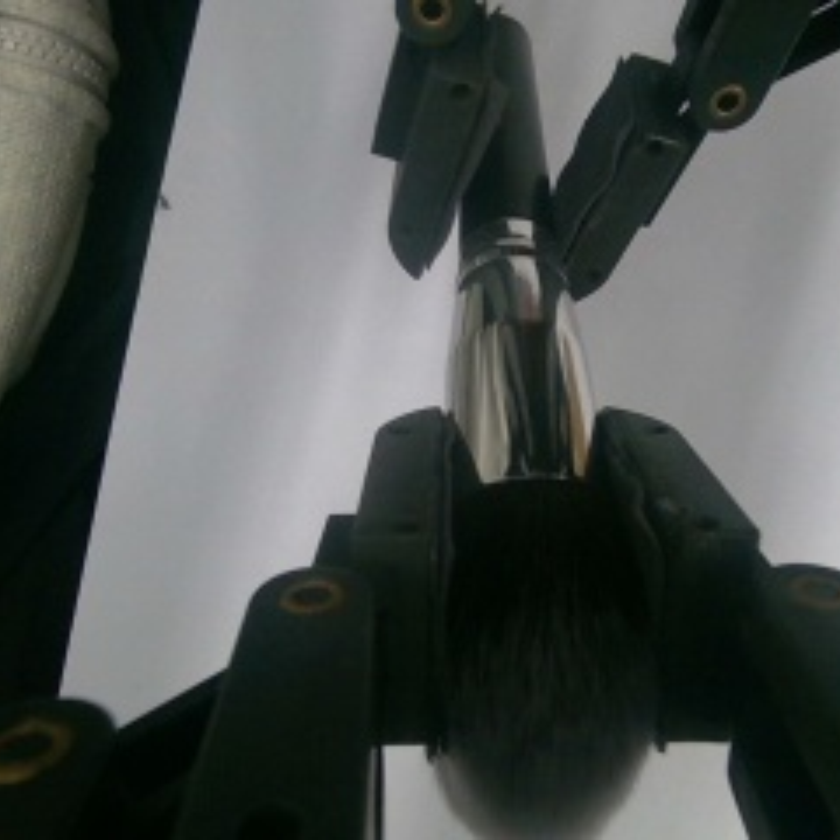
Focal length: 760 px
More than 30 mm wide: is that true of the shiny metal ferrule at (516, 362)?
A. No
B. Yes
A. No
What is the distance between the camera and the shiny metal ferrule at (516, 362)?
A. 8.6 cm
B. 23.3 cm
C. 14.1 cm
A. 8.6 cm
